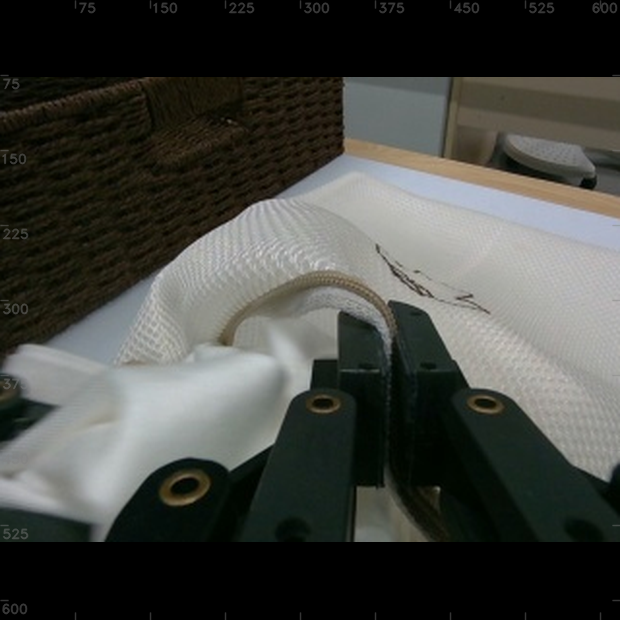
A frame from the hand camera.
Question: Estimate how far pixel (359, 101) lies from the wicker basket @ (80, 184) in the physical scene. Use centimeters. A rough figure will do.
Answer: 132 centimeters

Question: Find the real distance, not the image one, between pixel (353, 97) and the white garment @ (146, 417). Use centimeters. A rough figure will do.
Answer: 148 centimeters

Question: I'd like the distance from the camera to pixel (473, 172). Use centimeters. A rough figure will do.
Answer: 42 centimeters

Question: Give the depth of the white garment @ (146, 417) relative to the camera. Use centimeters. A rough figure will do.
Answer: 10 centimeters

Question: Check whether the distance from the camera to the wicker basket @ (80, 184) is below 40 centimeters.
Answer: yes

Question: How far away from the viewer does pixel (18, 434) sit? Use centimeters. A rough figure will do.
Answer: 10 centimeters

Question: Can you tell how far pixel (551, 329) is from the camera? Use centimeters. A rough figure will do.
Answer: 23 centimeters

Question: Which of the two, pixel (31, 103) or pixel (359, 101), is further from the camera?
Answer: pixel (359, 101)

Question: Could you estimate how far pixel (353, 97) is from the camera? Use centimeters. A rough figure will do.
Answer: 138 centimeters

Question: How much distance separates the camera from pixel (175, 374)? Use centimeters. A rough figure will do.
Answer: 12 centimeters

